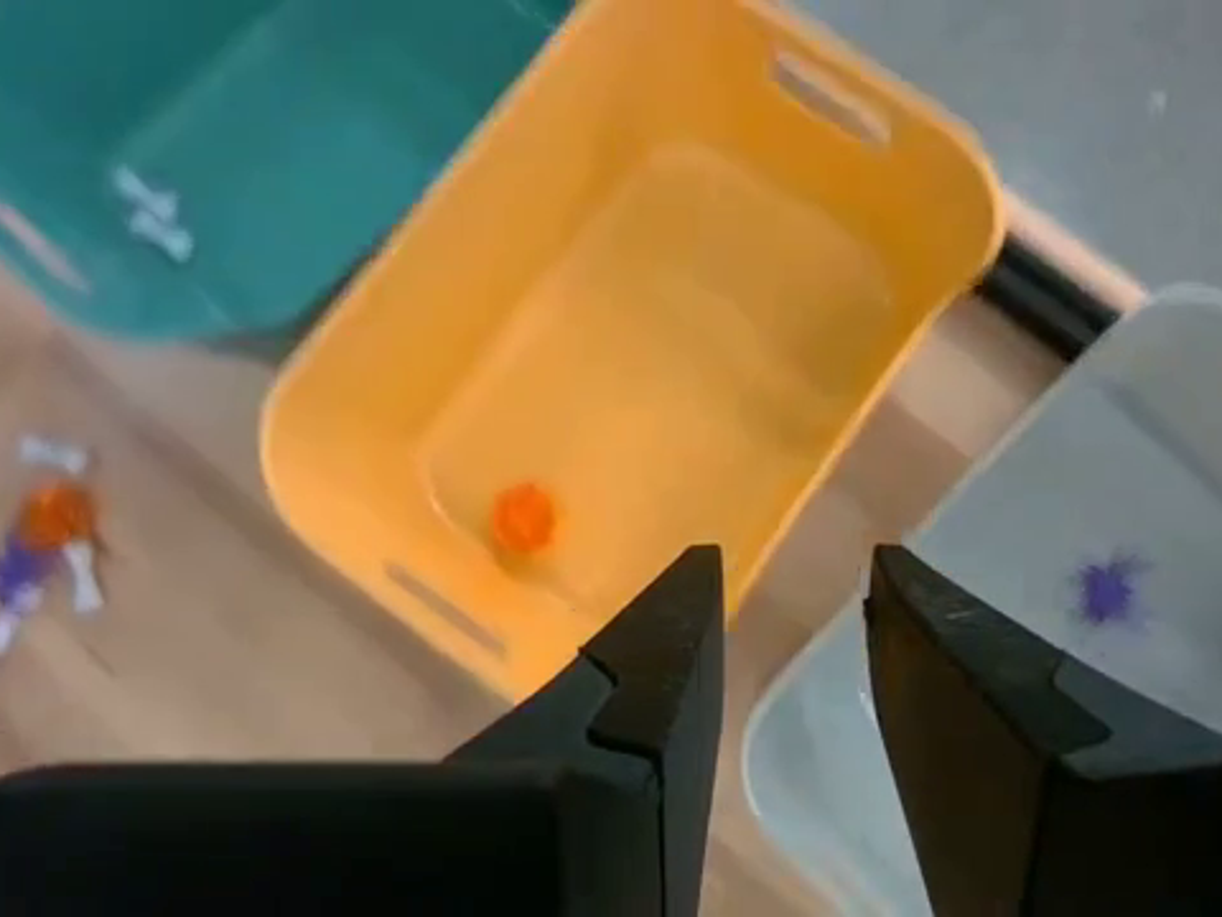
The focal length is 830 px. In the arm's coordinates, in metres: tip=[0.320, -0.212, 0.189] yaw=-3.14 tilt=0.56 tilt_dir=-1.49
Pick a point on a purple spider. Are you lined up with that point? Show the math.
Purple spider: pixel (1103, 592)
Going straight down, the gripper lands at: (786, 611)
Gap right in the image ≈ 0.114 m
Gap up in the image ≈ 0.007 m
Image right, in the arm's axes = (cos(yaw), sin(yaw)) = (cos(-3.14), sin(-3.14)) = (-1.000, -0.002)
Image up, in the arm's axes = (-sin(yaw), cos(yaw)) = (0.002, -1.000)
Move = gap right · image right + gap up · image up = 0.114 · (-1.000, -0.002) + 0.007 · (0.002, -1.000) = (-0.114, -0.007) m
Goal = tip + move = (0.320, -0.212) + (-0.114, -0.007) = (0.206, -0.219) m
Distance to move = √((-0.114)² + (-0.007)²) = 0.114 m
Lined up (within 0.02 m)? 0.114 ≥ 0.02, so no
